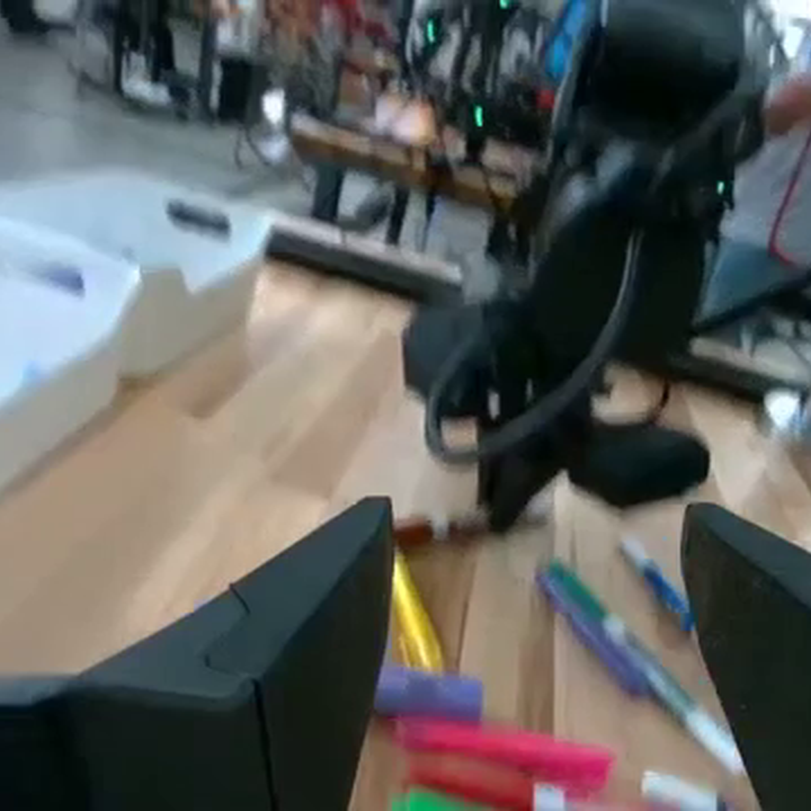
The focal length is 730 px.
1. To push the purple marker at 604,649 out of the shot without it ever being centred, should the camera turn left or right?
left
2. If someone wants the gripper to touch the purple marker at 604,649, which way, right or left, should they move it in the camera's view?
right
